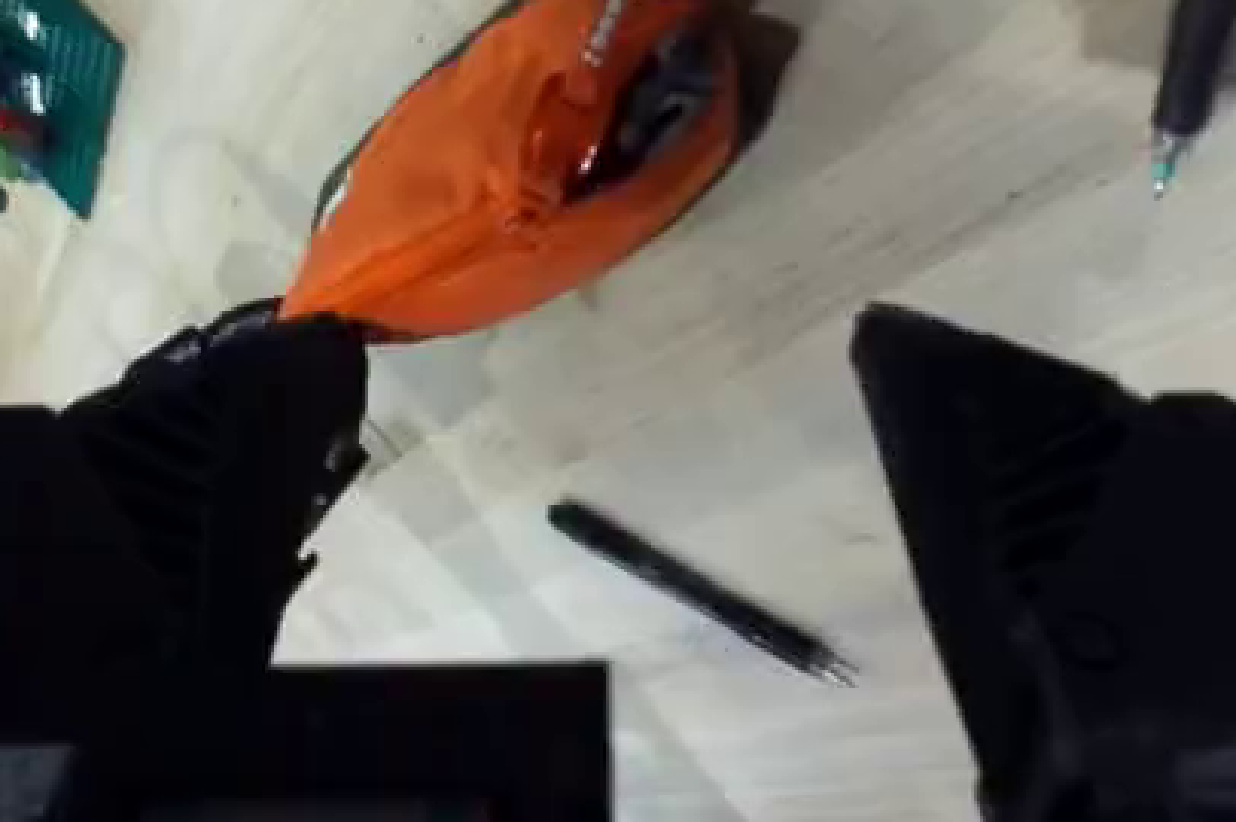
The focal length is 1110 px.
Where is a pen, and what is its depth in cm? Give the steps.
Location: (573, 519)
Edges: (551, 506), (852, 679)
Span in the image = sqrt((852 - 551)**2 + (679 - 506)**2) = 347 px
Physical span ~ 14.4 cm
Distance from the camera = focal length * physical span / span in the image = 1110 * 14.4 / 347 = 46.1 cm
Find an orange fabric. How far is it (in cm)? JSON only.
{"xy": [452, 242], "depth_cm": 29.0}
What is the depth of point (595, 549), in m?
0.489
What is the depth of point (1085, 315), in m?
0.299
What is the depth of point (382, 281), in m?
0.310
